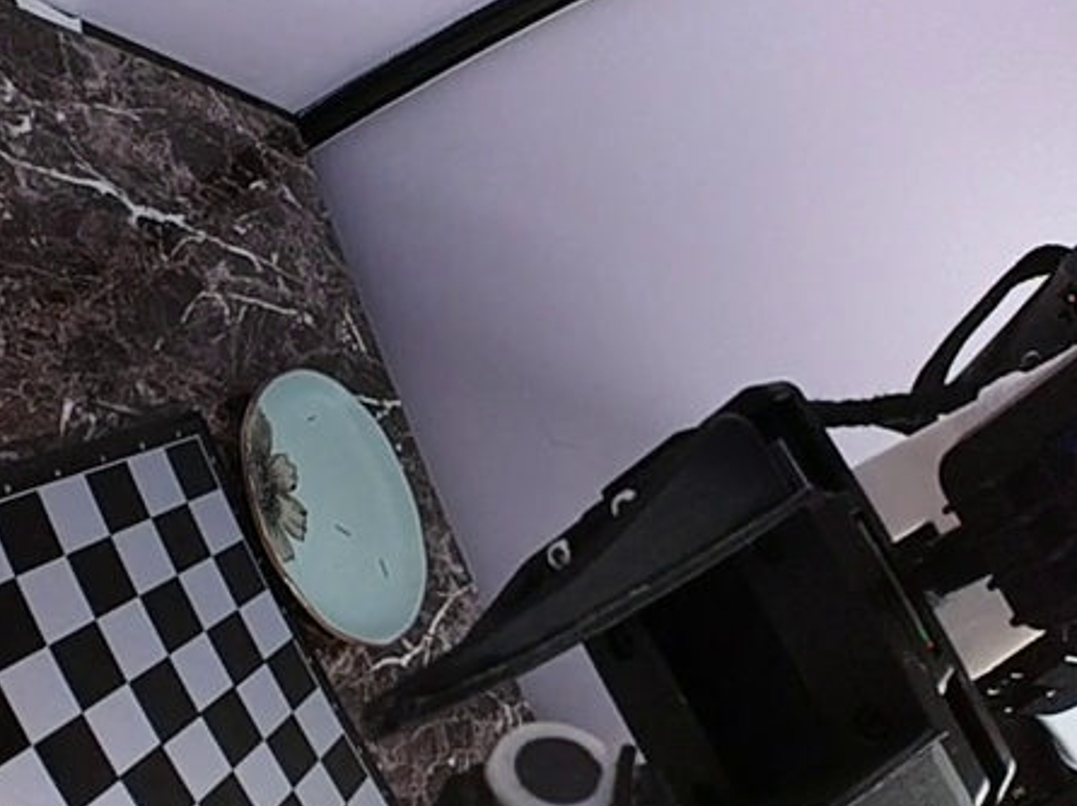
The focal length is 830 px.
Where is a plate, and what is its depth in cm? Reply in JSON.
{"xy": [332, 503], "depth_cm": 56.0}
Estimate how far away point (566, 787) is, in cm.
8.4
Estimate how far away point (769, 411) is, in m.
0.16
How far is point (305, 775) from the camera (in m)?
0.40
